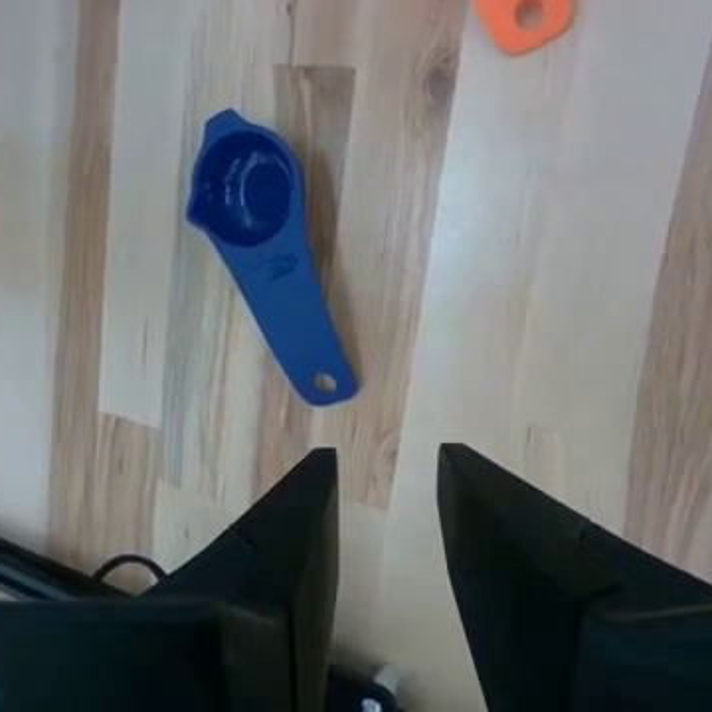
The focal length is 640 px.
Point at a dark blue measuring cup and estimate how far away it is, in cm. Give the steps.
Pixel: (248, 194)
Edge pixels: (223, 113), (295, 389)
Span in pixels = √((295 − 223)² + (389 − 113)²) = 285 px
Physical span ≈ 12.3 cm
Distance = focal length × physical span / span in pixels = 640 × 12.3 / 285 = 27.6 cm
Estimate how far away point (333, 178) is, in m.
0.281
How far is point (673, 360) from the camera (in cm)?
23.5
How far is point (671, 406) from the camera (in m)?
0.238
